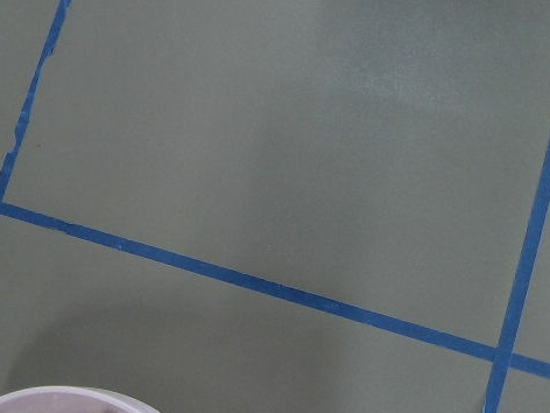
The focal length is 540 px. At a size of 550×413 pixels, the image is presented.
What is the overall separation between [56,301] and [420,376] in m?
0.28

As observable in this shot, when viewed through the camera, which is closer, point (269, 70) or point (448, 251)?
point (448, 251)

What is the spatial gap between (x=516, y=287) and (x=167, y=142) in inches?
11.06

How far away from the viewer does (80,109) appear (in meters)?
0.44

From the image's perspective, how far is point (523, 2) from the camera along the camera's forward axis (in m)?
0.41

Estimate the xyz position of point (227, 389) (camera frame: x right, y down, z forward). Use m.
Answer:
(-0.035, 0.134, 0.394)

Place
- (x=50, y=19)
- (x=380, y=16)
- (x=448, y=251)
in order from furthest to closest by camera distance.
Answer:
(x=50, y=19), (x=380, y=16), (x=448, y=251)

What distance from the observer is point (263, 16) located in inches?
17.05

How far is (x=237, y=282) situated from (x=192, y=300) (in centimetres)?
3.6

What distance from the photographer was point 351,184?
1.333 feet

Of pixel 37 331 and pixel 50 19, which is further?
pixel 50 19

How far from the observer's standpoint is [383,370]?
38.5 cm

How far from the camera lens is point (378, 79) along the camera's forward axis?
0.42m

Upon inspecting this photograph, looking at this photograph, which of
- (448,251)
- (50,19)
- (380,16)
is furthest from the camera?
(50,19)

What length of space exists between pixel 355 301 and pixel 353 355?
0.125 feet

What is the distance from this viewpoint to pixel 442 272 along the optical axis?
391mm

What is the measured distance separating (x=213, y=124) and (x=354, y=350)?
0.20 m

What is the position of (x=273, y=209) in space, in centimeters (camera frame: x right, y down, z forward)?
(-0.1, 0.2, 41.0)

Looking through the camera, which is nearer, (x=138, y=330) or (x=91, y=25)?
(x=138, y=330)

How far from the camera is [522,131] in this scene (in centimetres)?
39.9

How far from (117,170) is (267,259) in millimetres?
140

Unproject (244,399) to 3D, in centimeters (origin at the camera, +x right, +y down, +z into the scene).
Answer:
(-2.3, 14.1, 39.1)

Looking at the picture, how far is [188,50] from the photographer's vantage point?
435 millimetres
